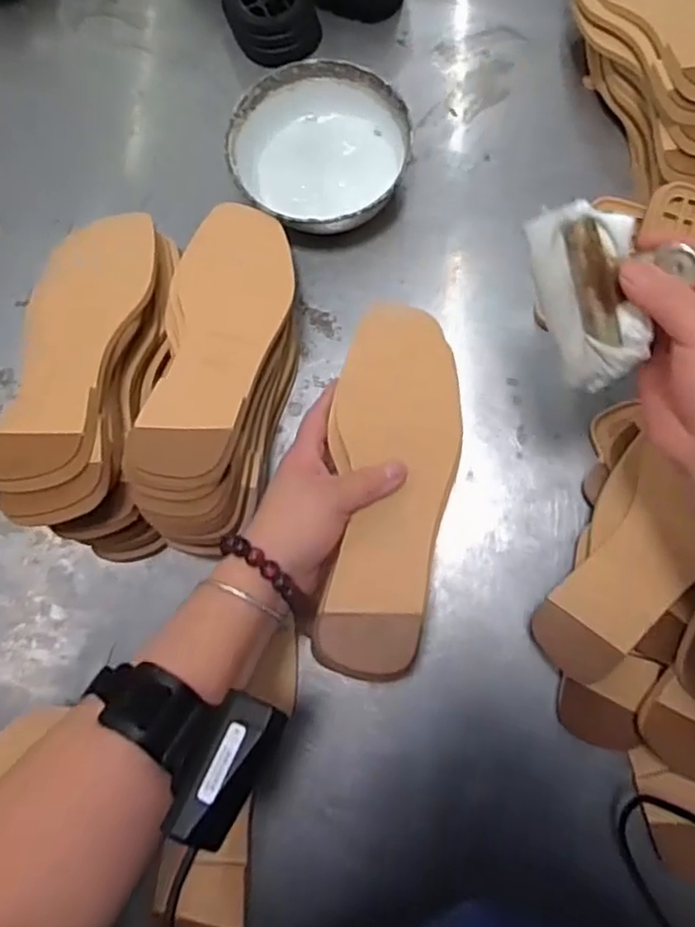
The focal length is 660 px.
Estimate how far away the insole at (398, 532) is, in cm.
44.1
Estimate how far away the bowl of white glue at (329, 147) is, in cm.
56.1
